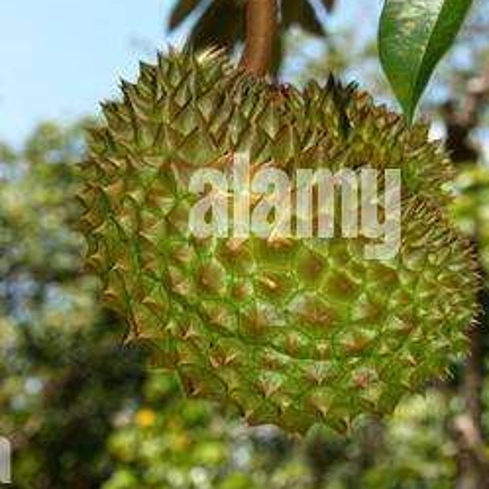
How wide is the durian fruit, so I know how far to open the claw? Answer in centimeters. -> 22.1 cm.
